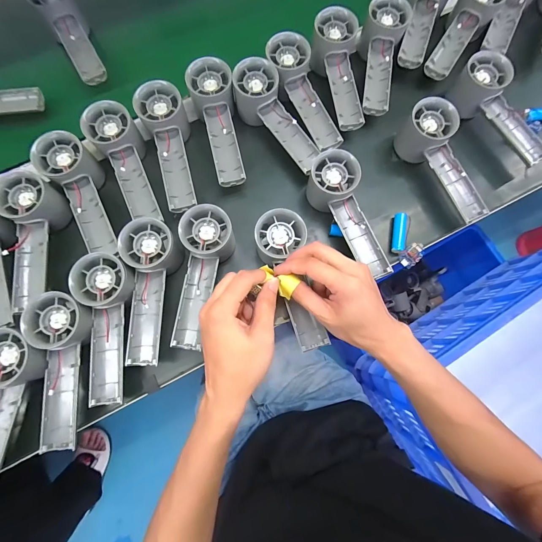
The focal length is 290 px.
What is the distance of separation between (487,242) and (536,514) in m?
0.698

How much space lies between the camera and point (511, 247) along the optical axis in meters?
1.140

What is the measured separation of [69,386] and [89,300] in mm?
97

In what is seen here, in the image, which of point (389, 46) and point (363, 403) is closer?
point (389, 46)

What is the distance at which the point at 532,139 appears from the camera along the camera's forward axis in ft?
1.203

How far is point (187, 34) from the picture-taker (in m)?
0.891

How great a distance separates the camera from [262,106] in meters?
0.366

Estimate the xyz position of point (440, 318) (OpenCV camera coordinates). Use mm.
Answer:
(384, 108, 648)

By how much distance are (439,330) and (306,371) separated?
12.78 inches

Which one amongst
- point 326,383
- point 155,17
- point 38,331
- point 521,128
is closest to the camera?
point 38,331

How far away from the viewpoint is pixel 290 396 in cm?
47.0

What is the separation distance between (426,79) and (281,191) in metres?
0.269

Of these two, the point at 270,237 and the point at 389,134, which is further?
the point at 389,134

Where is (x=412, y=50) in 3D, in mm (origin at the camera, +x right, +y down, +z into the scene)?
(194, -303, 395)

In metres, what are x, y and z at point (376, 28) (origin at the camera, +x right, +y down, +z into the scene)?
(0.141, -0.325, 0.384)

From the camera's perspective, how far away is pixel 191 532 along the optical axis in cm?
24.8

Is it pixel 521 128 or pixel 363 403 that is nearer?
pixel 521 128

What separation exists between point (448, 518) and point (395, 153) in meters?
0.407

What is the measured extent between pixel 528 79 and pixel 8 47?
5.619 feet

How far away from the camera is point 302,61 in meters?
0.370

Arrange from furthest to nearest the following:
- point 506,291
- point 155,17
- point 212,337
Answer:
1. point 155,17
2. point 506,291
3. point 212,337

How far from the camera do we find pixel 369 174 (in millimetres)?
389

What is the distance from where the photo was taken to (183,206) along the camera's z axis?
358mm
